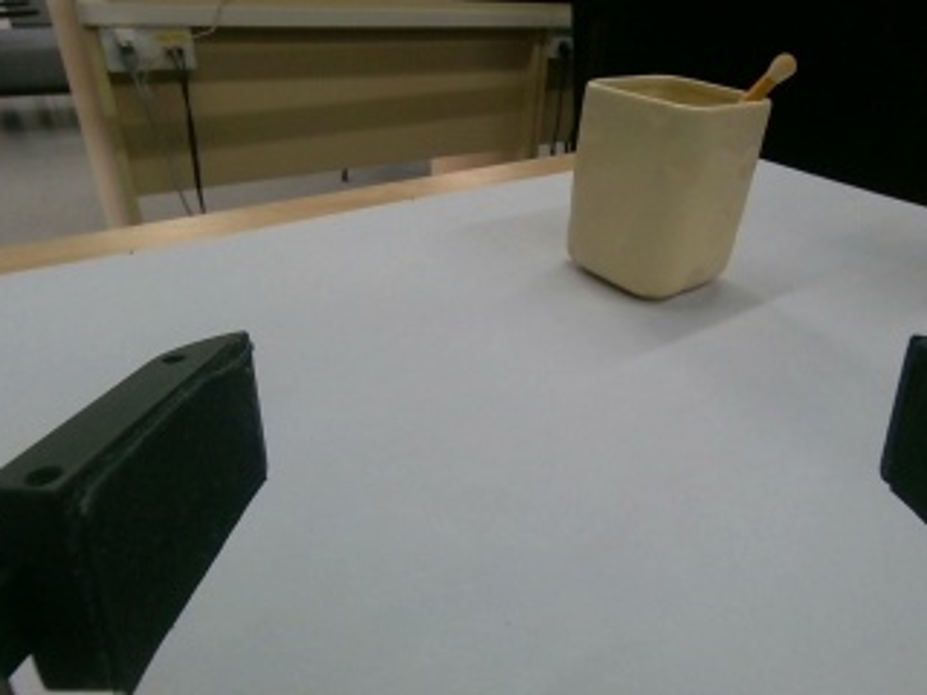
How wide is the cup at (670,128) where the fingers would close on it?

Approximately 10.0 cm.

